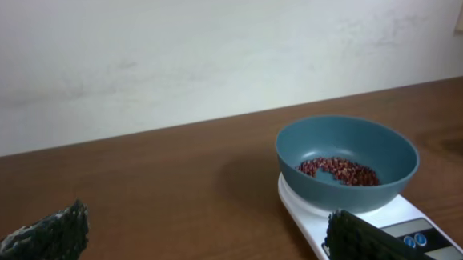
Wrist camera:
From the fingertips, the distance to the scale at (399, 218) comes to 340 mm.
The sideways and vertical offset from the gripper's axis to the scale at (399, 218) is 237 mm to the right and 172 mm down.
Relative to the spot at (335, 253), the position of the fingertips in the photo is higher.
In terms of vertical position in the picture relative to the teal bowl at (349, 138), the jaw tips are further down.
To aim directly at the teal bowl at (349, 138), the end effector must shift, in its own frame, down.
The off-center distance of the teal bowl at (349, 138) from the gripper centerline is 214 mm to the right.
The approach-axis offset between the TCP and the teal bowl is 286 mm.
